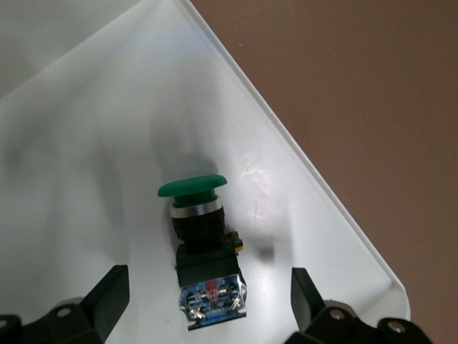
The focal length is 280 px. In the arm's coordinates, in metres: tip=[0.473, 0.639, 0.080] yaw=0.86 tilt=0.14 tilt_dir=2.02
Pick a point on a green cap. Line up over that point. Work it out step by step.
Green cap: pixel (191, 188)
Where the gripper would land: (212, 274)
Gap right in the image ≈ -0.011 m
Gap up in the image ≈ 0.051 m
Image right, in the arm's axes = (cos(yaw), sin(yaw)) = (cos(0.86), sin(0.86)) = (0.652, 0.758)
Image up, in the arm's axes = (-sin(yaw), cos(yaw)) = (-0.758, 0.652)
Move = gap right · image right + gap up · image up = -0.011 · (0.652, 0.758) + 0.051 · (-0.758, 0.652) = (-0.046, 0.025) m
New position = tip + move = (0.473, 0.639) + (-0.046, 0.025) = (0.427, 0.664) m
Length of the move = √((-0.046)² + 0.025²) = 0.052 m
Lined up before moving (within 0.02 m)? 0.052 ≥ 0.02, so no
